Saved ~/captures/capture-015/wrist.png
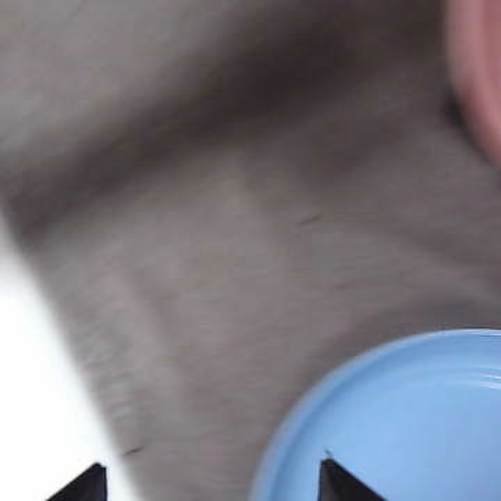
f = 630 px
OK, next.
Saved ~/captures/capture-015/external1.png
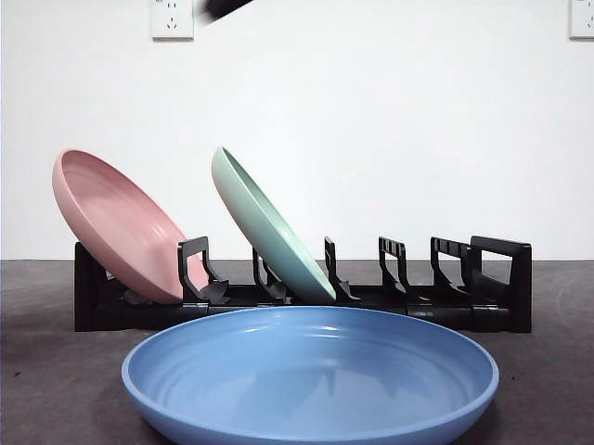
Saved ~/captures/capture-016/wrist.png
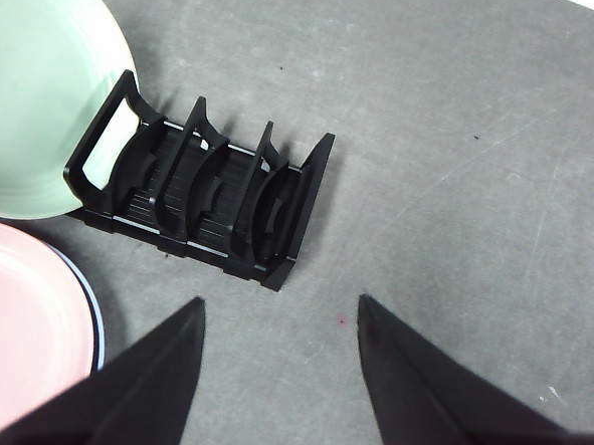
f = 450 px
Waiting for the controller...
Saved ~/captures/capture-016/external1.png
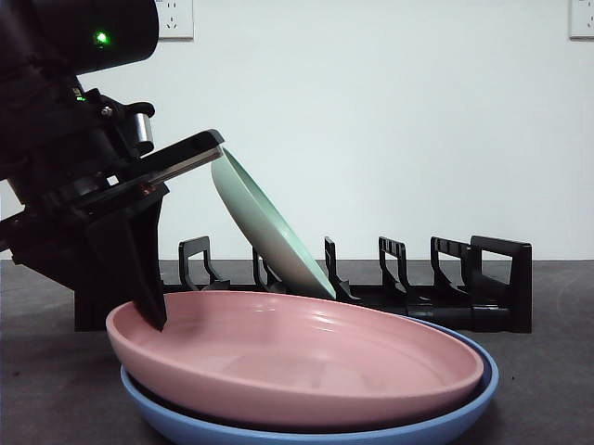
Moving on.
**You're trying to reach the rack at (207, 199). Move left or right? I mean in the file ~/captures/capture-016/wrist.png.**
left

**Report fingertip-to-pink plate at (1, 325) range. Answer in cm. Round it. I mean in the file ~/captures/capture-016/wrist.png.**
roughly 30 cm

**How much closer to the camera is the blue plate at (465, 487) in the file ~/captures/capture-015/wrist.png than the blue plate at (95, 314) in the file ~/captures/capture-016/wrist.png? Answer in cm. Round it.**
4 cm

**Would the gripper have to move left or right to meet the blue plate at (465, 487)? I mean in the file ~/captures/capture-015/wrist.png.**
right

